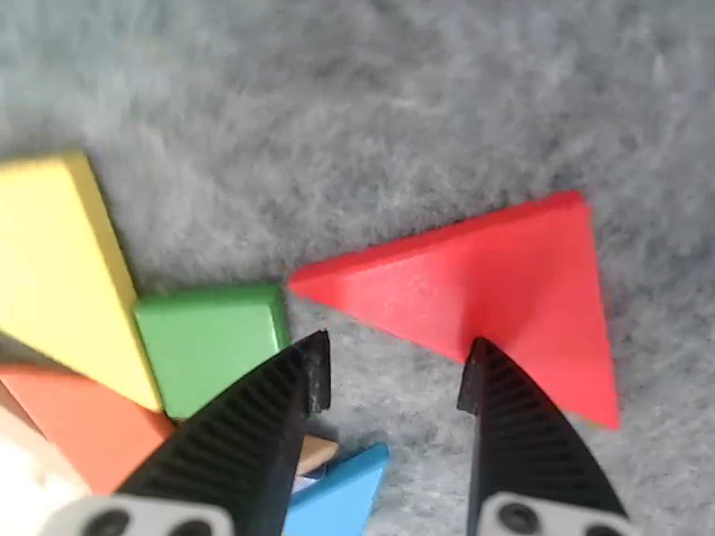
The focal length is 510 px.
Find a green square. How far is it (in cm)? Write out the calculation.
Location: (207, 340)
Edge pixels: (149, 360), (288, 332)
Apparent size = √((288 − 149)² + (360 − 332)²) = 142 px
Actual size ≈ 3.6 cm
Distance from the camera = focal length × actual size / apparent size = 510 × 3.6 / 142 = 12.9 cm
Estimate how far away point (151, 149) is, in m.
0.111
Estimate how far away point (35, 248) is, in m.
0.116
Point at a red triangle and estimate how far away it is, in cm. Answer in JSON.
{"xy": [492, 289], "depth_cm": 11.6}
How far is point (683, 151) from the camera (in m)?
0.103
